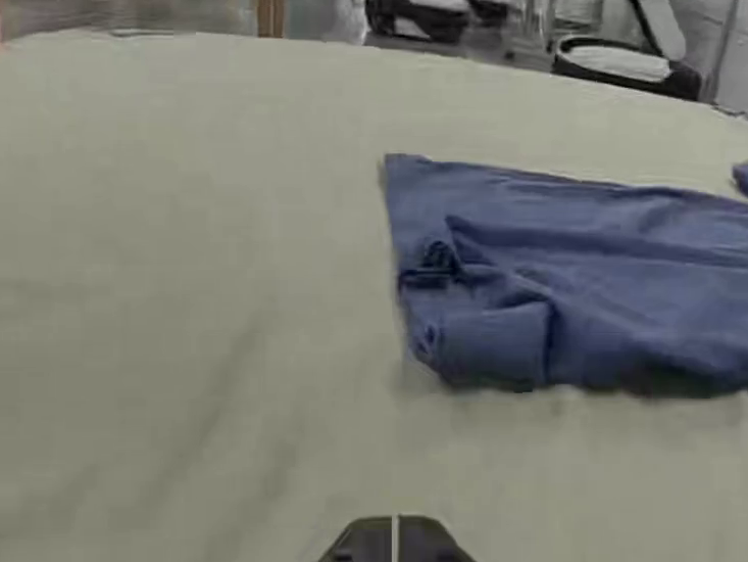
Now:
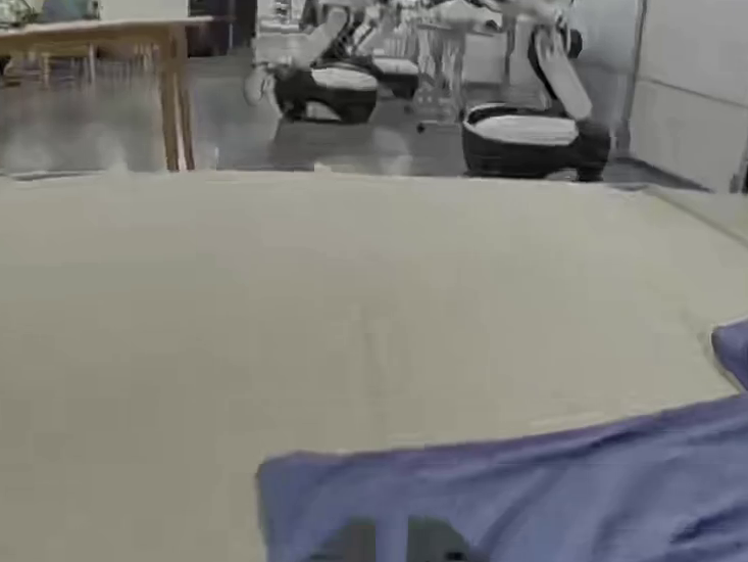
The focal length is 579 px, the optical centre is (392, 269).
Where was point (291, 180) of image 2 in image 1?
[394, 55]
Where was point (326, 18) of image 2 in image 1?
out of view
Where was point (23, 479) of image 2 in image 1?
[118, 243]
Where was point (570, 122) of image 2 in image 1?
[663, 60]
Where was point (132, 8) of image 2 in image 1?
out of view
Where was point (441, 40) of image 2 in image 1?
out of view
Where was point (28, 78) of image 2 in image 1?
out of view
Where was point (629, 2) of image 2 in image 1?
out of view
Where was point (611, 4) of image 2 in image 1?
out of view
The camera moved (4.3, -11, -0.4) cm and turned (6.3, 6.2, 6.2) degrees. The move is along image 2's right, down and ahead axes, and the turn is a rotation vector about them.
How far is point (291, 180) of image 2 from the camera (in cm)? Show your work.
Same point in image 1: (394, 55)
Lens distortion: too large to triangulate
Depth ~ 108.8 cm
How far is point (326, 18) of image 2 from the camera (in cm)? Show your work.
Same point in image 1: out of view, so can't triangulate
Depth ~ 361.8 cm
